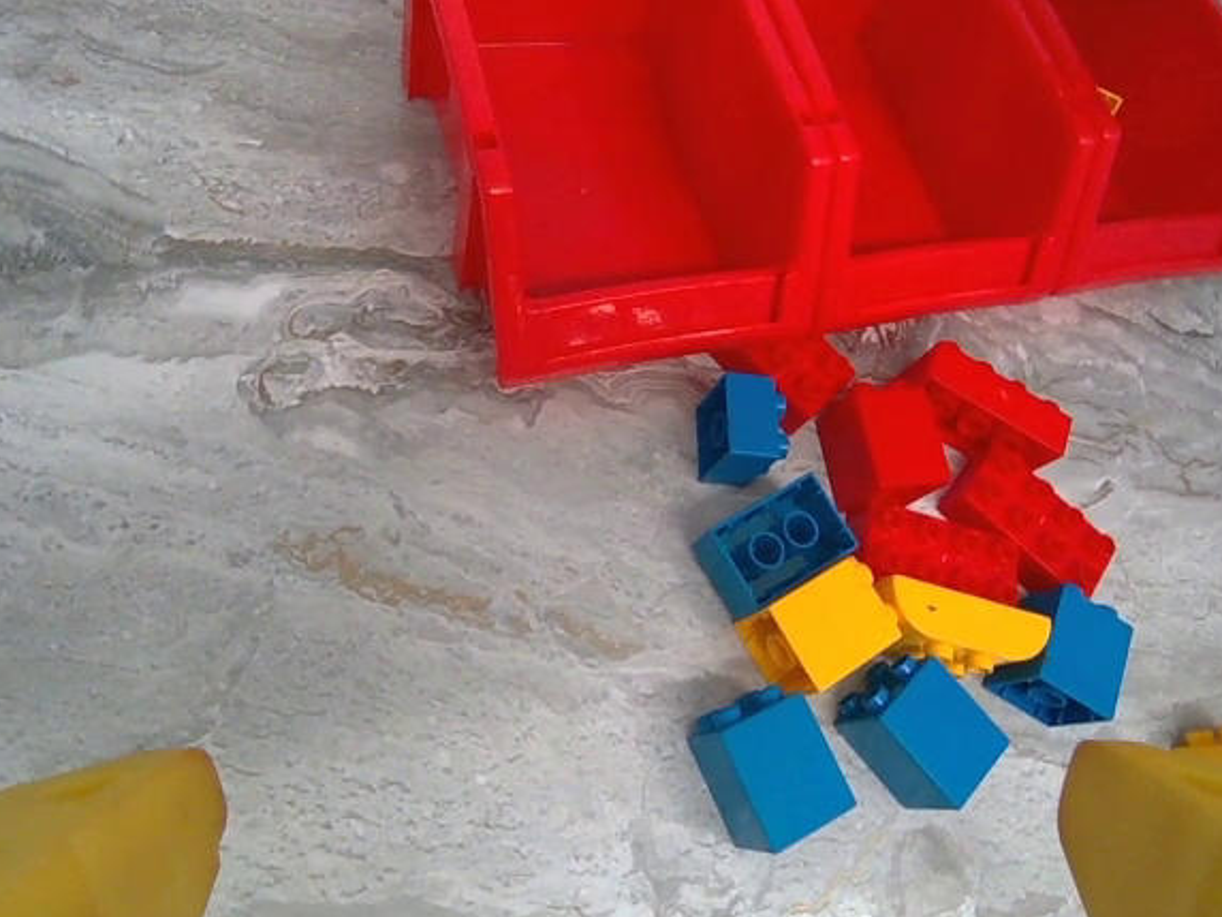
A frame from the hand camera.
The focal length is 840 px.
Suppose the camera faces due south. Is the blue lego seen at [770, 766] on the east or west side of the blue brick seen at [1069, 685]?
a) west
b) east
b
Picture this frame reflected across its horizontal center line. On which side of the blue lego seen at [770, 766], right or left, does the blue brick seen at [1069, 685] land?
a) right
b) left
a
